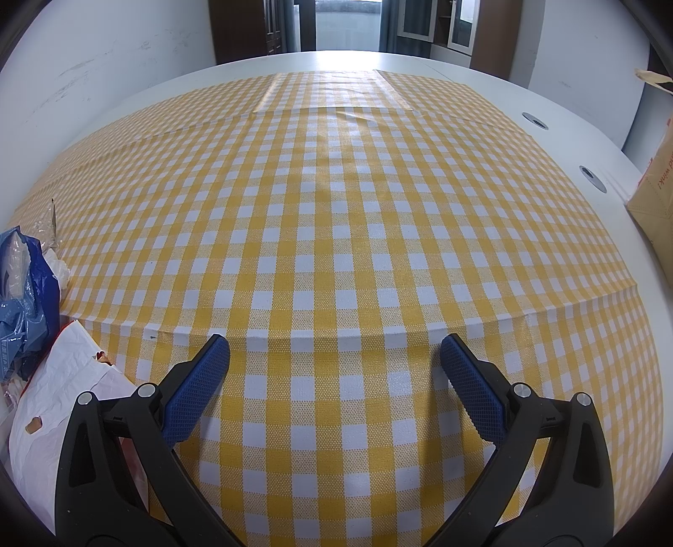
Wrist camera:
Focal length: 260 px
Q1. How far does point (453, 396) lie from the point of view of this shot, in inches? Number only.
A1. 4.1

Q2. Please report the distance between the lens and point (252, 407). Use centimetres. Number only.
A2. 10.4

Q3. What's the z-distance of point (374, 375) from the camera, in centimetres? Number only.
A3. 11.3

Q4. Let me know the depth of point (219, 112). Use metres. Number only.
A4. 0.305

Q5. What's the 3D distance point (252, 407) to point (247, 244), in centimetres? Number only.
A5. 9.8

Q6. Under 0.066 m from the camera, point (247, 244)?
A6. no

